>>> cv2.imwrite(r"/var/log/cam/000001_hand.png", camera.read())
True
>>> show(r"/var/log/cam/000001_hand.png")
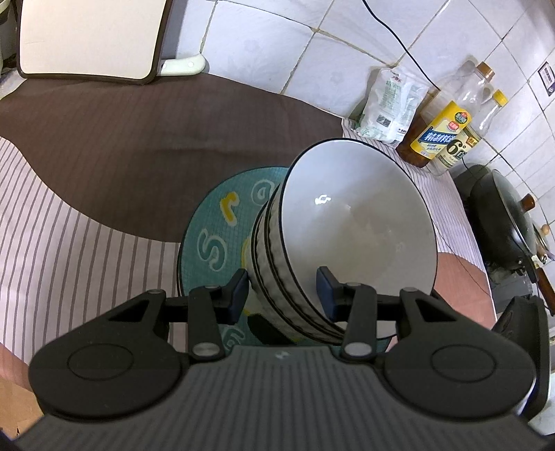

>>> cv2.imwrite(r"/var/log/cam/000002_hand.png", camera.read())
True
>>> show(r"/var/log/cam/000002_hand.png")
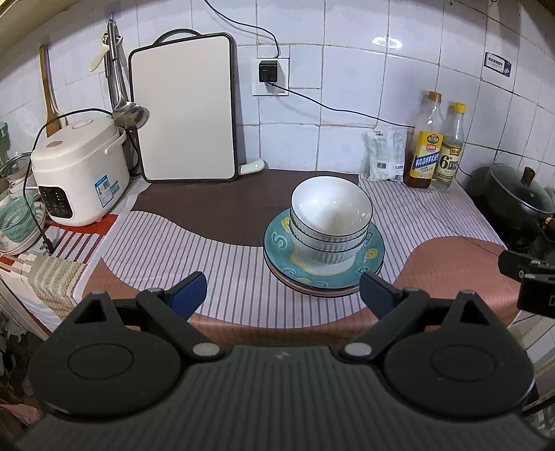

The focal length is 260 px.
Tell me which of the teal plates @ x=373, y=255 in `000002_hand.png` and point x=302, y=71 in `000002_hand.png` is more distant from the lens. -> Point x=302, y=71 in `000002_hand.png`.
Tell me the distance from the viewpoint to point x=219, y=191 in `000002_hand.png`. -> 0.591 meters.
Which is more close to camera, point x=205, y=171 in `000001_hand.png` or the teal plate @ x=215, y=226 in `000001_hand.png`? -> The teal plate @ x=215, y=226 in `000001_hand.png`.
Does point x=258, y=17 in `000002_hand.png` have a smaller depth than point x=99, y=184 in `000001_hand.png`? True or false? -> False.
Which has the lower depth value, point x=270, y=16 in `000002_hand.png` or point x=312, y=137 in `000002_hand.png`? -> Point x=270, y=16 in `000002_hand.png`.
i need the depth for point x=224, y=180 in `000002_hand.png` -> 0.625 meters.
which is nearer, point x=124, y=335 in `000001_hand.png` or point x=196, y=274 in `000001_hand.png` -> Point x=124, y=335 in `000001_hand.png`.
